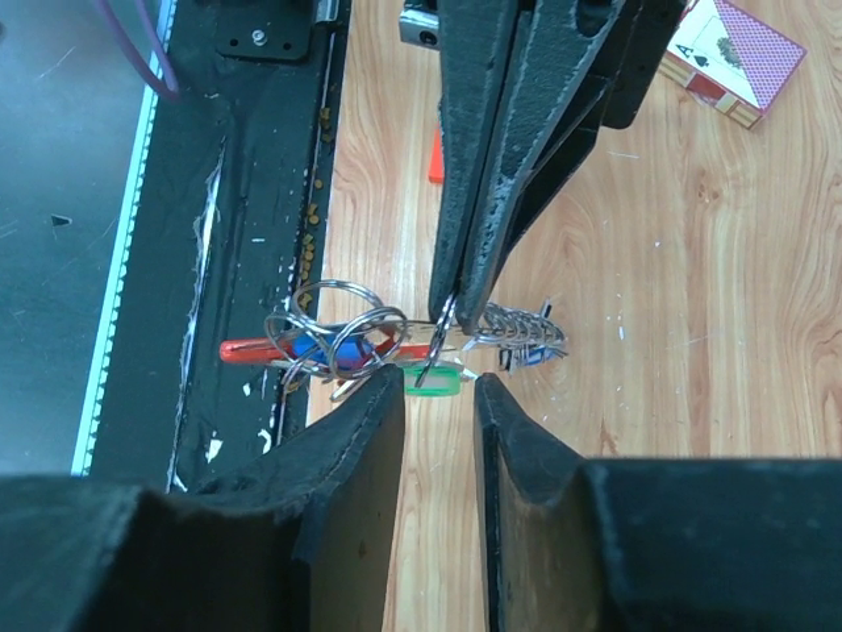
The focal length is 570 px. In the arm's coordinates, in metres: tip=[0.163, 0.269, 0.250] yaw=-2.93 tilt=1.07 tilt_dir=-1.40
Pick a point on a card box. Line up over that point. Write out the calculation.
Card box: at (738, 55)
Spot straight below the gripper: (435, 407)
Gap right in the picture ~ 0.220 m
Gap up in the picture ~ 0.248 m
Picture right, in the arm's axes = (cos(yaw), sin(yaw)) = (cos(-2.93), sin(-2.93)) = (-0.978, -0.210)
Picture up, in the arm's axes = (-sin(yaw), cos(yaw)) = (0.210, -0.978)
Move = gap right * picture right + gap up * picture up = 0.220 * (-0.978, -0.210) + 0.248 * (0.210, -0.978) = (-0.163, -0.289) m
New position = tip + move = (0.163, 0.269) + (-0.163, -0.289) = (0.000, -0.020) m
Distance to move = sqrt((-0.163)**2 + (-0.289)**2) = 0.332 m
Lined up before moving (within 0.02 m)? 0.332 >= 0.02, so no
